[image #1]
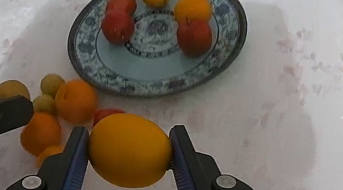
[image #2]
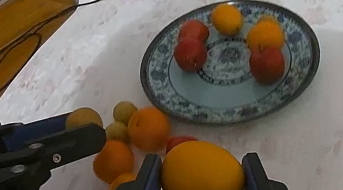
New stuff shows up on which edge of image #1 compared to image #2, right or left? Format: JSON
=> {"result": "right"}
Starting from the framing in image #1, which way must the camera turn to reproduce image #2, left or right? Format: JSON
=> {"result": "left"}
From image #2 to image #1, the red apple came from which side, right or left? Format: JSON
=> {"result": "right"}
